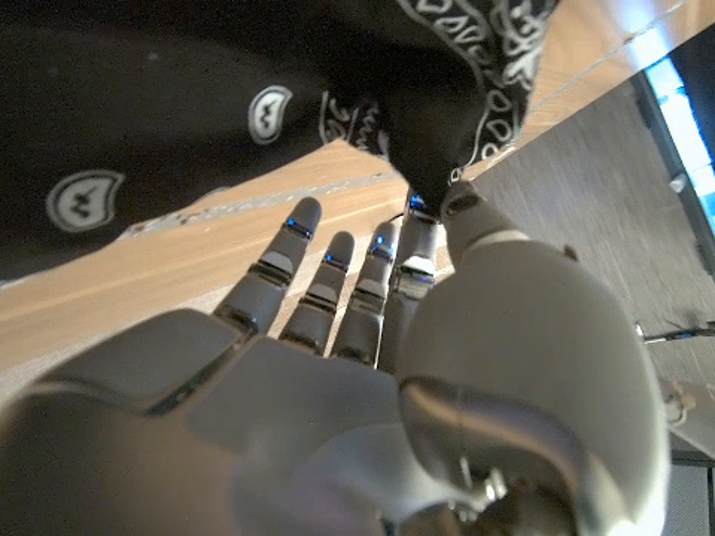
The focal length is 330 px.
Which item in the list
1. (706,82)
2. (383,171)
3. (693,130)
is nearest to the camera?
(383,171)

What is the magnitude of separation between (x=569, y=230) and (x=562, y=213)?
0.283ft

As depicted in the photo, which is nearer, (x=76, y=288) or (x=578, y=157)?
(x=76, y=288)

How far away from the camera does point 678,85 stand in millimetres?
1181

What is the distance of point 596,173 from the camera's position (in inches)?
57.15

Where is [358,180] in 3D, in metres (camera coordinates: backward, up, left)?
(-0.310, 0.074, -0.002)

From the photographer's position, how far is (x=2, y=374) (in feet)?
1.14

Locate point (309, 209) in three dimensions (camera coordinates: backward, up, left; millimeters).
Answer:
(-147, 23, 20)

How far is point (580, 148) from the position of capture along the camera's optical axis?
1472 mm

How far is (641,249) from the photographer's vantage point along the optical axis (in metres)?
1.40

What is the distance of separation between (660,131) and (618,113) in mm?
174

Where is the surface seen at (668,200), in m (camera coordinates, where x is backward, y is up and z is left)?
(-1.294, 0.270, -1.334)

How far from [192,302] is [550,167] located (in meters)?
1.72

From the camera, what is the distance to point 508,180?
1.75m

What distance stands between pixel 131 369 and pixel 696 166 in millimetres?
1853

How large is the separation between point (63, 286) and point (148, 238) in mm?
62

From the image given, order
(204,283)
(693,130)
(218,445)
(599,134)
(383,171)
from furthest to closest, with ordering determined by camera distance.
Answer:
(599,134), (693,130), (204,283), (383,171), (218,445)

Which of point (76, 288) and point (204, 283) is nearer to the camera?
point (76, 288)

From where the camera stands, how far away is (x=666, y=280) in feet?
4.46

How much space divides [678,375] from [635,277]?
47.3 centimetres

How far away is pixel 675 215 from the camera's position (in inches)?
50.66

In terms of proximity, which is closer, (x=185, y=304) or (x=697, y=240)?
(x=185, y=304)

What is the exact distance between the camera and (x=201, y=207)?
21.3 centimetres
